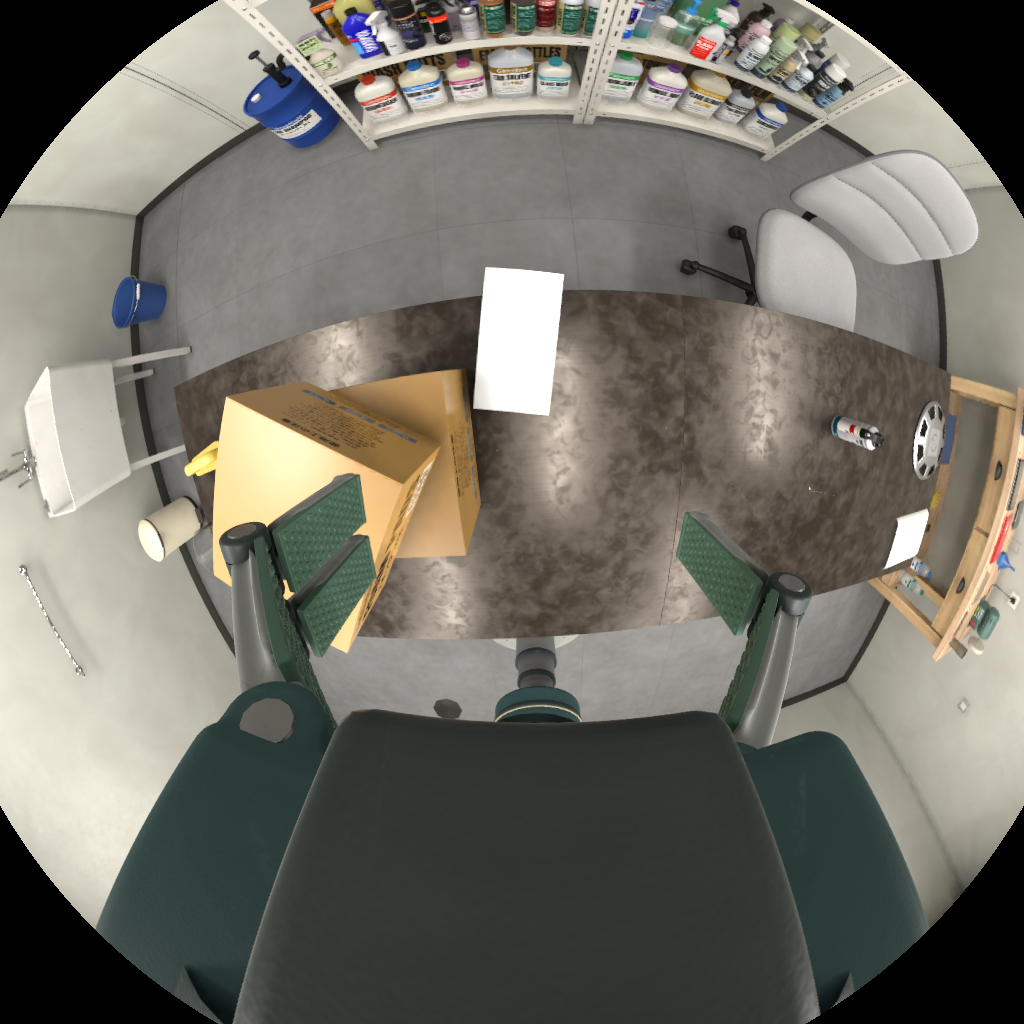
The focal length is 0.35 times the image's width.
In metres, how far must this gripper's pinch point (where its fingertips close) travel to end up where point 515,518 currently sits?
0.531

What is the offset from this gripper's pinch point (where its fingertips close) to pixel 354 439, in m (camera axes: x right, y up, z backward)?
(-0.165, 0.083, -0.155)

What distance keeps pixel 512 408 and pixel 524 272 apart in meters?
0.220

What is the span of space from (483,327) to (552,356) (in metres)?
0.115

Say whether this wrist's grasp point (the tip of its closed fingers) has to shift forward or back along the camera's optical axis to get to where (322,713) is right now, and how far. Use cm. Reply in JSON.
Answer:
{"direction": "back", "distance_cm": 13.2}

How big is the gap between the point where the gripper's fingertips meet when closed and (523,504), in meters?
0.519

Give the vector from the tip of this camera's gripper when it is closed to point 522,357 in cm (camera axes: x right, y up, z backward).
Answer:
(1.0, 24.7, -33.5)

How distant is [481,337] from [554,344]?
0.112m

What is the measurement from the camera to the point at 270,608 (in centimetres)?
6.7

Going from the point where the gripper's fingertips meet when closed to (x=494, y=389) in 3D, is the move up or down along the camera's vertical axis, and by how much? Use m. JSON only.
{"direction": "up", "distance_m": 0.201}

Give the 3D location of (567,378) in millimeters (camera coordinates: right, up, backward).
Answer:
(98, 237, -595)

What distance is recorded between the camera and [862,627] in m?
1.786

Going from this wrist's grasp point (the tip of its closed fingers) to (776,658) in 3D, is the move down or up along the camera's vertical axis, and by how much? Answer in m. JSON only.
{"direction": "down", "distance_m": 0.033}

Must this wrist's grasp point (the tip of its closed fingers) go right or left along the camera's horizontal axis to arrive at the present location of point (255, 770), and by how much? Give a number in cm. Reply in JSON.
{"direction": "left", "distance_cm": 4.0}

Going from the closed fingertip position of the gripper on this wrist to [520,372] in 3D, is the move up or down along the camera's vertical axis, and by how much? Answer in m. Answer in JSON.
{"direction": "up", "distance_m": 0.225}

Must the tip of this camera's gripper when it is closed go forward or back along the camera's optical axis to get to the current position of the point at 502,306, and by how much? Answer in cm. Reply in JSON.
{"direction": "forward", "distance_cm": 30.3}

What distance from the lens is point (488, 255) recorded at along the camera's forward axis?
1.062 meters

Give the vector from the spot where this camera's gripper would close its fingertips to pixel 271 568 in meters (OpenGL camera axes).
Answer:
(-0.076, -0.006, 0.089)

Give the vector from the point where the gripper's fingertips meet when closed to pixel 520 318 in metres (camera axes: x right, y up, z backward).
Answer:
(0.007, 0.304, -0.310)

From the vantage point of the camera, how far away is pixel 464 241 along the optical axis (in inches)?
40.87
